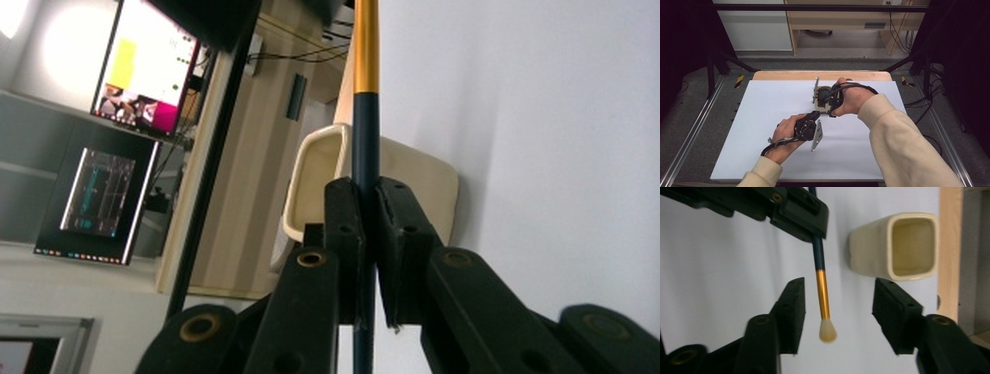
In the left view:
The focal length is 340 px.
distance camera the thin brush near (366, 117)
approx. 87mm
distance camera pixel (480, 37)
approx. 277mm
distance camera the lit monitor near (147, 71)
approx. 1543mm
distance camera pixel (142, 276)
approx. 1456mm
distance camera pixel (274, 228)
approx. 1498mm
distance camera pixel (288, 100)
approx. 1505mm
